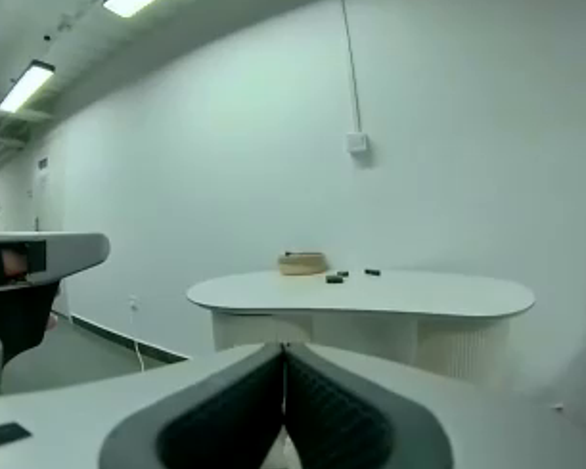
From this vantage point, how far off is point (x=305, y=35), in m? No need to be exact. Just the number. 1.3
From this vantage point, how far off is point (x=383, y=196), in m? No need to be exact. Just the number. 1.2
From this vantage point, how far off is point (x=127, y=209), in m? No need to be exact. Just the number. 2.0
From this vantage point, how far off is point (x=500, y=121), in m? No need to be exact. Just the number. 1.0
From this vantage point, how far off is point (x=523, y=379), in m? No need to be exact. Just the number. 1.0
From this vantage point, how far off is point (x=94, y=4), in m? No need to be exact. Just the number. 1.4
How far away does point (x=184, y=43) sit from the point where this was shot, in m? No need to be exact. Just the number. 1.7
